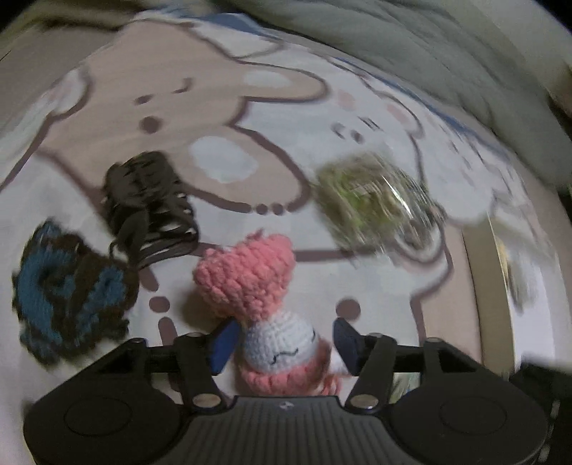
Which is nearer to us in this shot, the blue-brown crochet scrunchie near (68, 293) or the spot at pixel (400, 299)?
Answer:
The blue-brown crochet scrunchie near (68, 293)
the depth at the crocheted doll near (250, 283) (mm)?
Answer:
128 mm
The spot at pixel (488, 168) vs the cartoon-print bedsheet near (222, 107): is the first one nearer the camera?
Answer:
No
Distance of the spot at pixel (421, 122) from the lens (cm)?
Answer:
39.0 cm
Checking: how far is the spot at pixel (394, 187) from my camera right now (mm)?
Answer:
212 mm
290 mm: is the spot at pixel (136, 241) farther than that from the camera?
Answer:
No
